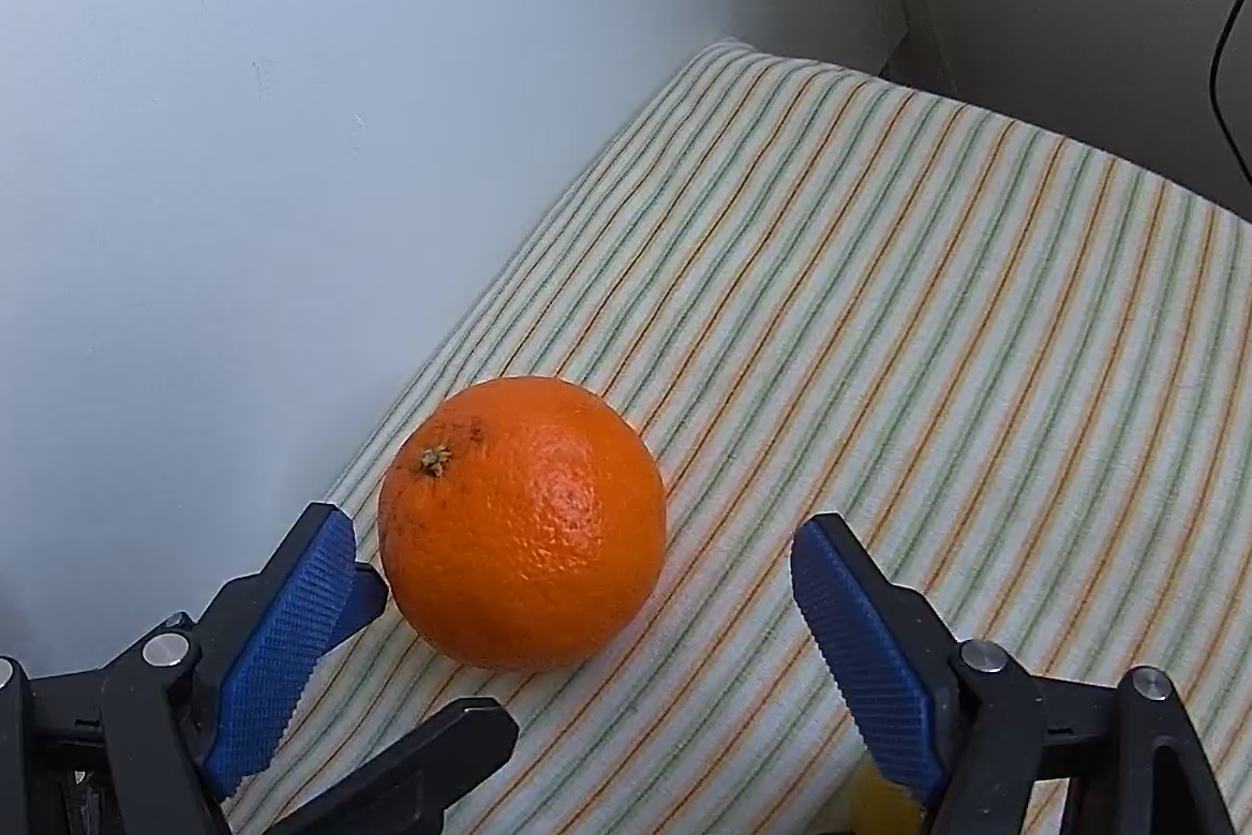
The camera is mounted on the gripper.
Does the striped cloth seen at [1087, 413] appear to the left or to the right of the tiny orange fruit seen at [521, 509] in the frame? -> right
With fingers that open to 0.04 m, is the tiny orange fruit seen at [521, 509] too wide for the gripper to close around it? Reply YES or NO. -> YES
